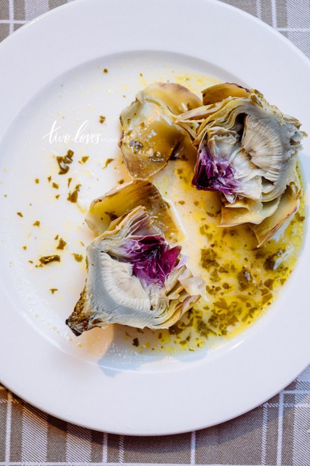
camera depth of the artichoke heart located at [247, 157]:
379 millimeters
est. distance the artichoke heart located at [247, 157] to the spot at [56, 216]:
116 millimeters
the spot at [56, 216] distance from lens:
397 millimeters
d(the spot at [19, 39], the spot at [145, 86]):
78 millimeters
